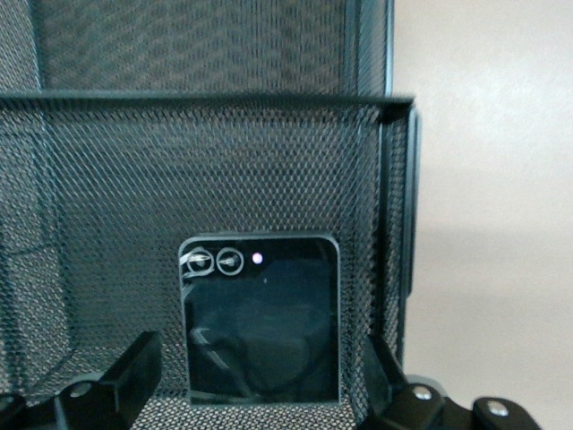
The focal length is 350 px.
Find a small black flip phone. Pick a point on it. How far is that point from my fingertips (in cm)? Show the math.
Where the fingertips would meet: pixel (266, 342), depth: about 16.4 cm
Small black flip phone: pixel (260, 317), depth: about 15.7 cm
Ahead = object depth - fingertip depth = 15.7 - 16.4 = -0.7 cm
Right of the fingertips: about -0.2 cm
Down from the fingertips: about -1.4 cm
Total distance = sqrt(ahead^2 + right^2 + down^2) = sqrt((-0.7)^2 + (-0.2)^2 + (-1.4)^2) = 1.6 cm
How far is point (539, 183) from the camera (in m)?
0.293
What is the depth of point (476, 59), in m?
0.276
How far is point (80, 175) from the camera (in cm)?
28.0
